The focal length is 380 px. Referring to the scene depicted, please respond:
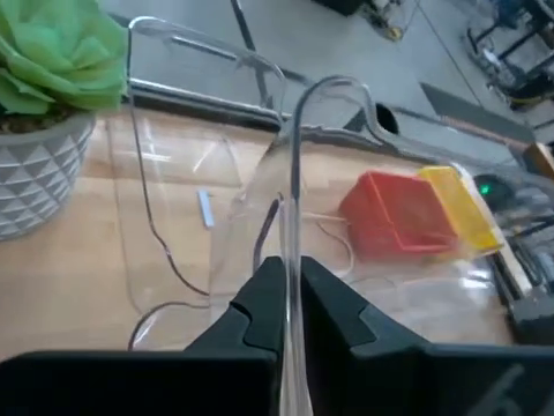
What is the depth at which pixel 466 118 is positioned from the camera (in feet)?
13.300

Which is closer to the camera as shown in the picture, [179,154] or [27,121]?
[27,121]

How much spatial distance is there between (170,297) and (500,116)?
216.07 inches

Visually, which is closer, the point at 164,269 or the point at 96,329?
the point at 96,329

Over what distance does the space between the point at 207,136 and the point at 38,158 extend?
26.5cm

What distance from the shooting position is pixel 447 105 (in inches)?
153.39

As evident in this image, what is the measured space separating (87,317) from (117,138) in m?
0.182

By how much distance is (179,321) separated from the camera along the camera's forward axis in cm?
32.1

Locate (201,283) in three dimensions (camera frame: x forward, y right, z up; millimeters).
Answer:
(352, -72, -72)

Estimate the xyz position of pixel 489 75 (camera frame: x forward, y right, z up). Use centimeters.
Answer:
(536.5, 297.4, 184.8)

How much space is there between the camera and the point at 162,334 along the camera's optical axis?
1.006ft

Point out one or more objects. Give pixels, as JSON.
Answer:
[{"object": "clear bin", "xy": [290, 220]}]

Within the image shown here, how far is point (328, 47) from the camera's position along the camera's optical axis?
300.7 cm

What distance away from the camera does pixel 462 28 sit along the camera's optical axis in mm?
5617

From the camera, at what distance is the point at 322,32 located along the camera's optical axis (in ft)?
10.125

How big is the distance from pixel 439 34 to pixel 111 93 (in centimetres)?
574.4

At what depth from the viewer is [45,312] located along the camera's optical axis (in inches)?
10.35

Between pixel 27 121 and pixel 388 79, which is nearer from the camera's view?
pixel 27 121
